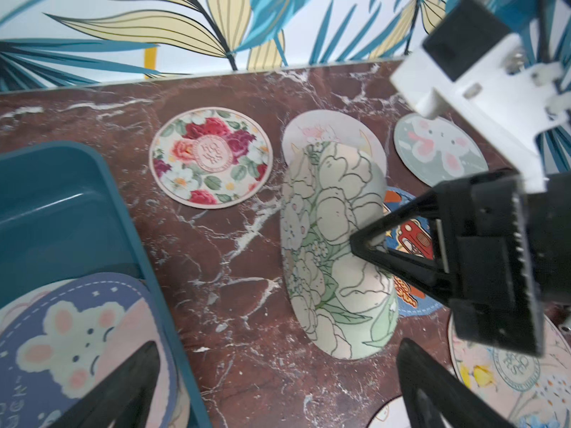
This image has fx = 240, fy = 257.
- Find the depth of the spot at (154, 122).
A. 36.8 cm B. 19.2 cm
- A.
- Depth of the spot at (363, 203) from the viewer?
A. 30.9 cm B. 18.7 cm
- B.
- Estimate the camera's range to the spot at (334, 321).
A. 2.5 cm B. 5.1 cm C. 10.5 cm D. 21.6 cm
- D.
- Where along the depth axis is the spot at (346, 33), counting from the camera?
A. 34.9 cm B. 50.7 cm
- B.
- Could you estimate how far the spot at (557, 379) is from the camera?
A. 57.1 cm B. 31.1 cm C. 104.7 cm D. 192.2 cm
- B.
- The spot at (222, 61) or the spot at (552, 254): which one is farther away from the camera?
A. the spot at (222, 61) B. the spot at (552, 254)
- A.
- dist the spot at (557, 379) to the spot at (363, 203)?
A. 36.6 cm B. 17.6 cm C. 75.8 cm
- A.
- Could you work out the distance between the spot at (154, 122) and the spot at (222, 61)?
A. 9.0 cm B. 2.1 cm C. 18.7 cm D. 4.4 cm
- C.
